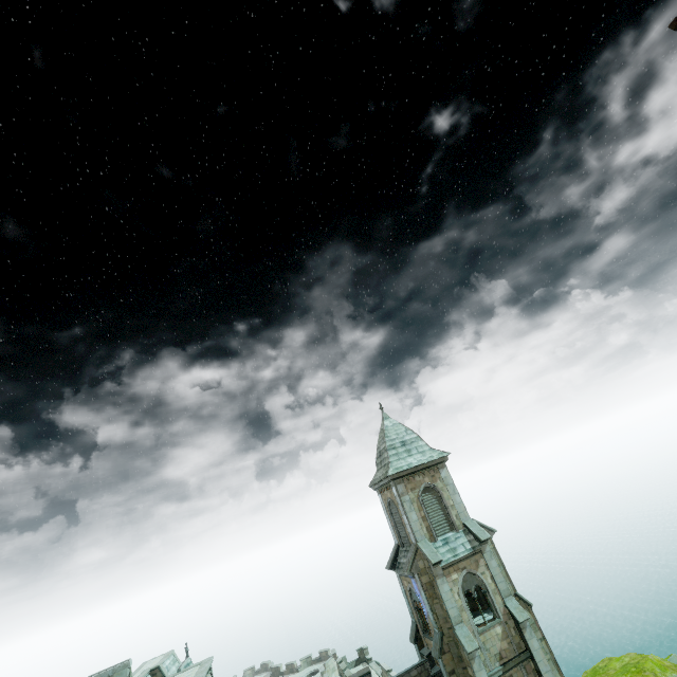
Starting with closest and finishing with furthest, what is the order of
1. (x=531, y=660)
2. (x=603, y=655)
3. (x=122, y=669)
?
(x=122, y=669) → (x=531, y=660) → (x=603, y=655)

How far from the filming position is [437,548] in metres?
24.4

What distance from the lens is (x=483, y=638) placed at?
21750 millimetres

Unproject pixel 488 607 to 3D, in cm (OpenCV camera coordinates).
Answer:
(1186, 2134, 2683)

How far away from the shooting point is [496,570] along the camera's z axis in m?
23.9

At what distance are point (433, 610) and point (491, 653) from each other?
391 cm

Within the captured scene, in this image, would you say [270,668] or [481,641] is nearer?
[481,641]

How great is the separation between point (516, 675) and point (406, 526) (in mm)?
10070

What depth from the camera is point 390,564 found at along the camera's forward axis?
27.2m

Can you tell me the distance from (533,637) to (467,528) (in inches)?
268

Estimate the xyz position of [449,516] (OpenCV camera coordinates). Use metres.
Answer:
(8.51, 13.72, 26.06)

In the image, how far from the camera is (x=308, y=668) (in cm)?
6084

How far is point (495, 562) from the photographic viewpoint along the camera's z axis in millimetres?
24172

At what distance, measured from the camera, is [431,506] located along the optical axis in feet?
86.1

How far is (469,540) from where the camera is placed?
24859 mm

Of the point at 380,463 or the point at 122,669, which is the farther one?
the point at 380,463

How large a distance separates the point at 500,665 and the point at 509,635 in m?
1.76

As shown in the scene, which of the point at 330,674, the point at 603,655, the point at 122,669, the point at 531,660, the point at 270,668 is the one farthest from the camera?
the point at 603,655

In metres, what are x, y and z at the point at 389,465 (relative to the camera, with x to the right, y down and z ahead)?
(4.14, 10.28, 27.30)

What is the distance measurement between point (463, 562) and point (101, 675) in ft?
74.9

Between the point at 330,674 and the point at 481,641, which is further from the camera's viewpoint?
the point at 330,674

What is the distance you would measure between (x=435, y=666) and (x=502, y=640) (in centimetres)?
537

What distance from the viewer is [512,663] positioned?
21.2 meters
